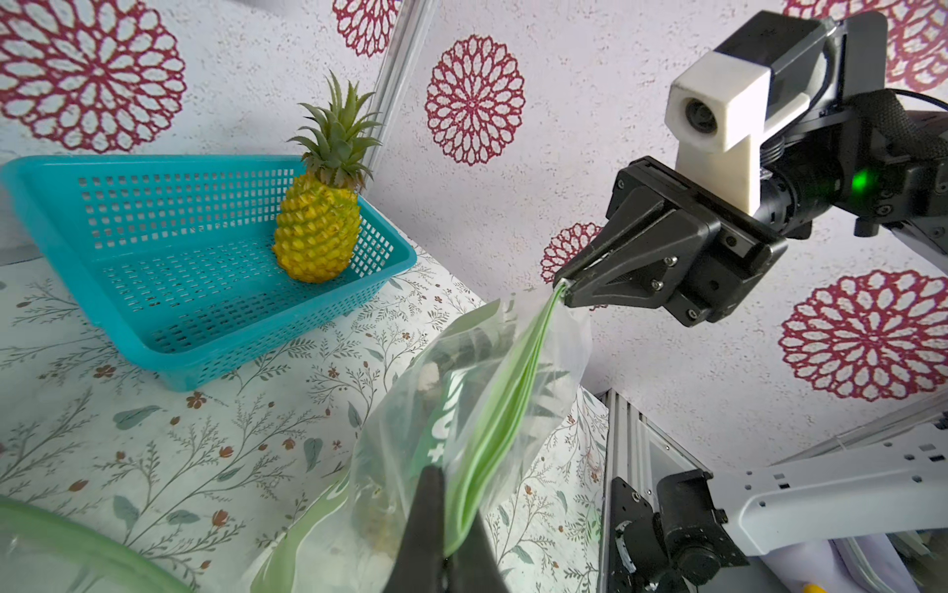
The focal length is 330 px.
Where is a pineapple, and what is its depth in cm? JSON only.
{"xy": [317, 219], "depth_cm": 43.9}
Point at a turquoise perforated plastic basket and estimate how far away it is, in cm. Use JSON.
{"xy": [153, 231], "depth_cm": 40.7}
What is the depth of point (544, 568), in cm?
38.2
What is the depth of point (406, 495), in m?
0.095
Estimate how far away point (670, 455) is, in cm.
65.0
